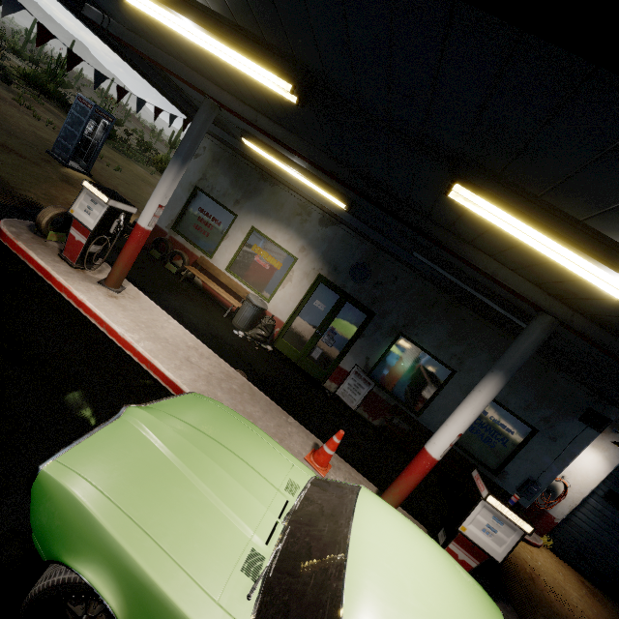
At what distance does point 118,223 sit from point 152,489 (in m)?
5.25

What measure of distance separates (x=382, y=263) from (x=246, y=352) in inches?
168

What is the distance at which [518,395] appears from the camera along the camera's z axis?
7652 millimetres

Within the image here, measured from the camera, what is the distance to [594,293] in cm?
319

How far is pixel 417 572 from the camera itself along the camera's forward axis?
7.85 ft

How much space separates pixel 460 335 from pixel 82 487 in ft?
26.2

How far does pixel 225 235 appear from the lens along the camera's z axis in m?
9.38

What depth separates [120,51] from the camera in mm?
6473

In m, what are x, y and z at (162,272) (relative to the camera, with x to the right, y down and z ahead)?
(-4.24, -1.08, 8.95)

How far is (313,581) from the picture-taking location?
6.82ft

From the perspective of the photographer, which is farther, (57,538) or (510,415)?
(510,415)

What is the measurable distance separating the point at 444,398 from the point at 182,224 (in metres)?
9.22

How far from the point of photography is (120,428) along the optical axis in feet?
8.71

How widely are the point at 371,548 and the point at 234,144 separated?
383 inches

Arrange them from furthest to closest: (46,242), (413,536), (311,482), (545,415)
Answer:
(545,415), (46,242), (311,482), (413,536)

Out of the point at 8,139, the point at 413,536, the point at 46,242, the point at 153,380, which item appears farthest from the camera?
the point at 8,139

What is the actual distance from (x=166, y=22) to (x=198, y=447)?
4369mm

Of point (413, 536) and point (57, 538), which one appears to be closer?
point (57, 538)

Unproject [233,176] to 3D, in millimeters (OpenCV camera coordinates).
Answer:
(-2271, -3978, 9258)

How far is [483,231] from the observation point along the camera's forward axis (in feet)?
11.7

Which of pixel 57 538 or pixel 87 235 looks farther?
pixel 87 235

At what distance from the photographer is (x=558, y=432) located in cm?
748

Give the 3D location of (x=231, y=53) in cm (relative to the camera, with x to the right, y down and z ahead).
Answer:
(-74, -244, 295)
